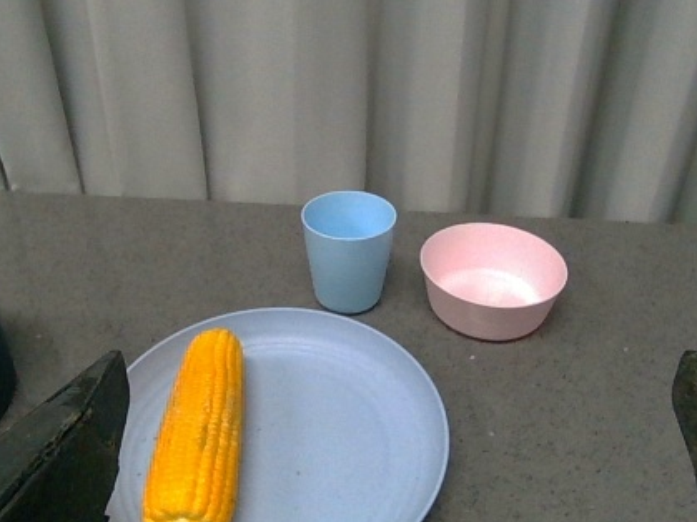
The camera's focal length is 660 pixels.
Prompt: What is the fingertip distance to the plate at (345, 419), in mm? Roughly is fine.
Response: 373 mm.

Prompt: What is the fingertip distance to the corn at (190, 489), in mm? Roughly is fine.
Response: 297 mm.

